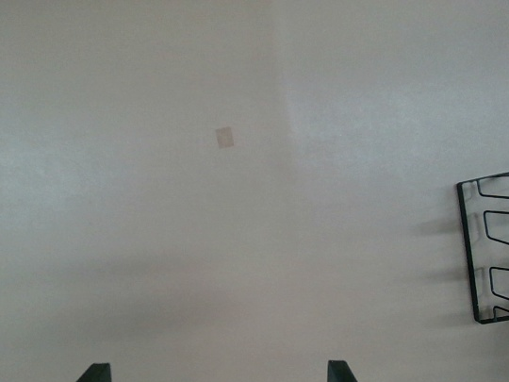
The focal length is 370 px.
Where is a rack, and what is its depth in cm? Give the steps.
Location: (500, 205)
Edge pixels: (499, 174), (499, 321)
Size in the image = 321 - 174 = 147 px
Physical size ~ 23.0 cm
Depth = focal length * physical size / size in the image = 370 * 23.0 / 147 = 57.9 cm
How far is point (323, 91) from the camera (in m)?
0.545
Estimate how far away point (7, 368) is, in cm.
60.9
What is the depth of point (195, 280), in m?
0.583
